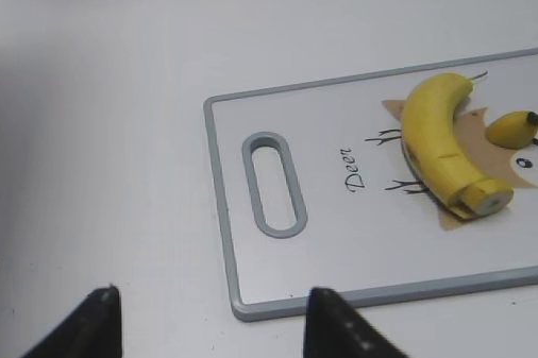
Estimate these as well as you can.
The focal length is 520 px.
Operator: What about the banana at <470, 193>, within 20 cm of the jaw tips?
a: Yes
b: No
Robot: b
Operator: Ignoring left-right and up-down, how far ahead of the fingers along the approach axis is the cutting board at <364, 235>?
a: 84 cm
b: 24 cm
c: 45 cm
d: 157 cm
Robot: b
Operator: Is it a move to the right to line the TCP up with the cutting board?
a: Yes
b: No
Robot: a
